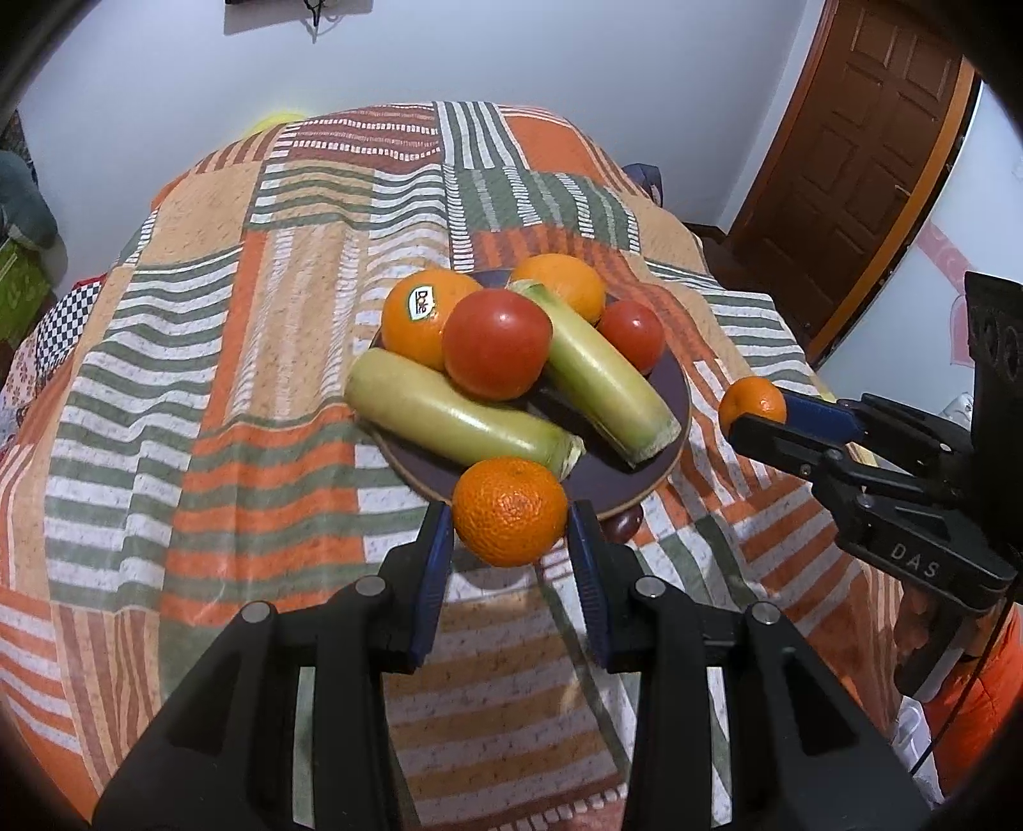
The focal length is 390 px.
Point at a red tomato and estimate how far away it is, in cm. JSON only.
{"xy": [633, 330], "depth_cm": 21.9}
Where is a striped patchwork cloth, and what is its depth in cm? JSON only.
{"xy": [193, 468], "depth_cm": 16.4}
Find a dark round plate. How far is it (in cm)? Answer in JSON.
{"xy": [601, 480], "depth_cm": 19.6}
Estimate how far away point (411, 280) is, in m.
0.195
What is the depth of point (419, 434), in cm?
17.5
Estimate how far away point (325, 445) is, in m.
0.182
